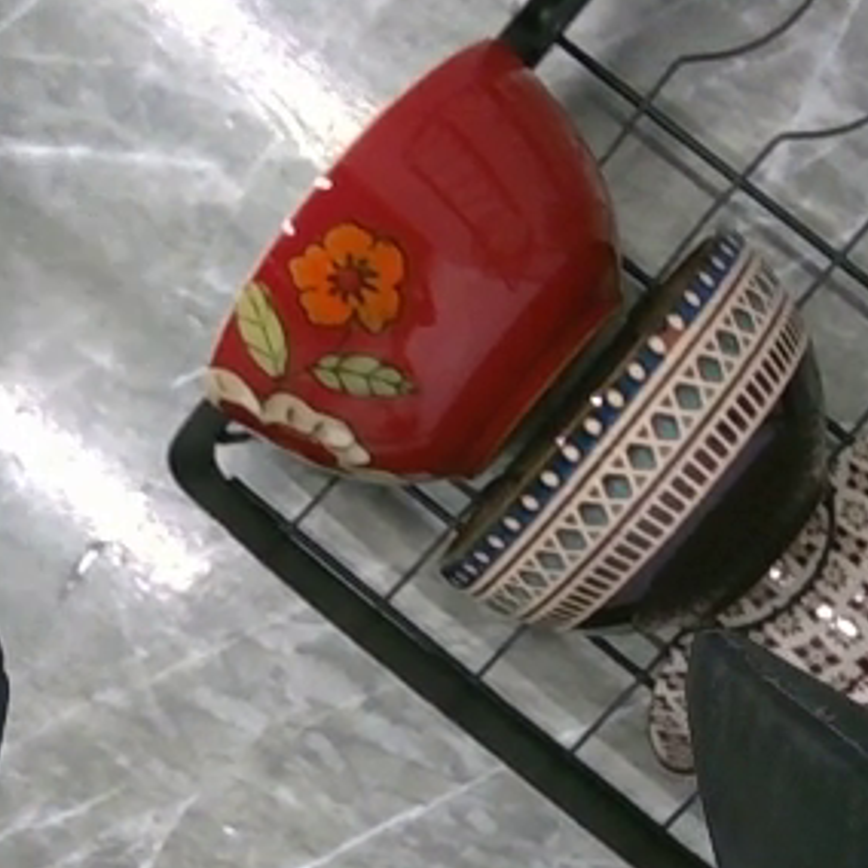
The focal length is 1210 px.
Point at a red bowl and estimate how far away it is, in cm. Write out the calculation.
Position in the image: (435, 282)
Edge pixels: (297, 455), (569, 125)
Span in the image = √((569 − 297)² + (455 − 125)²) = 428 px
True span ≈ 9.9 cm
Depth = focal length × true span ÷ span in the image = 1210 × 9.9 ÷ 428 = 28.0 cm
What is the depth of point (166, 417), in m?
0.39
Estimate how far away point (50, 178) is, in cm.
38.8
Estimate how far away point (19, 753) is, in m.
0.40
